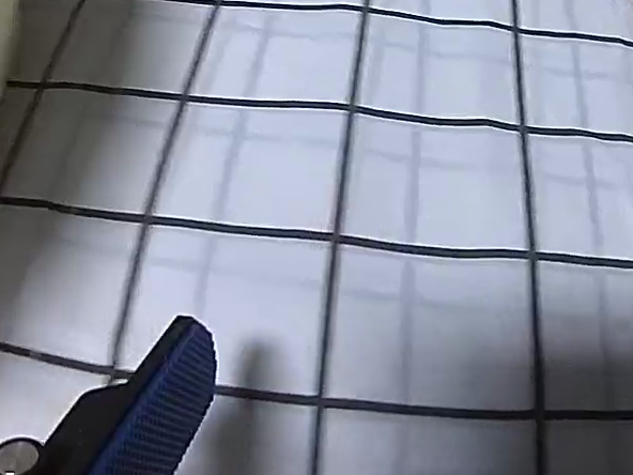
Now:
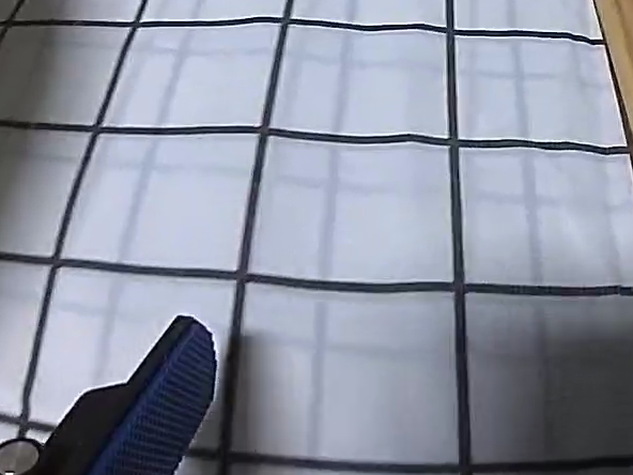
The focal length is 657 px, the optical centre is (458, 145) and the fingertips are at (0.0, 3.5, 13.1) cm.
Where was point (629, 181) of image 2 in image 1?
out of view
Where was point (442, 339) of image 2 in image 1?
[517, 300]
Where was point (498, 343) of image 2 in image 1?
[566, 306]
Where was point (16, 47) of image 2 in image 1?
[96, 16]
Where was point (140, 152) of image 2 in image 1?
[230, 121]
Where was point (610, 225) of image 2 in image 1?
out of view
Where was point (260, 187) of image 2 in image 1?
[349, 159]
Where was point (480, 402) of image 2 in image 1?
[551, 357]
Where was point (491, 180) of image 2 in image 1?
[556, 164]
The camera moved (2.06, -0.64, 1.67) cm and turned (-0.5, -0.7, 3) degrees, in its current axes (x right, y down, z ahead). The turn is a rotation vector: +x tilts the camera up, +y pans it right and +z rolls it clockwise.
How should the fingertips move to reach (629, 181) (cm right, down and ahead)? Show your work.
Same point in image 1: out of view, so can't triangulate
Depth: about 15.9 cm
Right of the camera = (x - centre x) * depth / focal length = (629 - 458) * 15.9 / 657 = 4.1 cm
Down from the camera = (y - centre y) * depth / focal length = (181 - 145) * 15.9 / 657 = 0.9 cm
From the fingertips = (right, down, depth) - fingertips = (4.1, 0.9, 15.9) - (0.0, 3.5, 13.1) = (4.1, -2.6, 2.8) cm
Between the fingers? no
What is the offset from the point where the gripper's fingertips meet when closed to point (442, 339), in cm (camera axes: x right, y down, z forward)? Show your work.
Same point in image 1: (517, 300)
Lens distortion: small
Corrected for the turn = (517, 300) rotated by (0.5, 0.7, -3) degrees = (533, 291)
Disparity in x = 533 - 442 = 91 px
Pixels from centre = 533 - 458 = 75 px
Depth = (focal length * move right - pixels from centre * move ahead) / disparity = (657 * 2.06 - 75 * 1.67) / 91 = (1353.42 - 125.25) / 91 = 1228.17 / 91 = 13.5 cm
Right of the camera = (x - centre x) * depth / focal length = (442 - 458) * 13.5 / 657 = -0.3 cm
Down from the camera = (y - centre y) * depth / focal length = (339 - 145) * 13.5 / 657 = 4.0 cm
From the fingertips = (right, down, depth) - fingertips = (-0.3, 4.0, 13.5) - (0.0, 3.5, 13.1) = (-0.3, 0.5, 0.4) cm
Between the fingers? yes
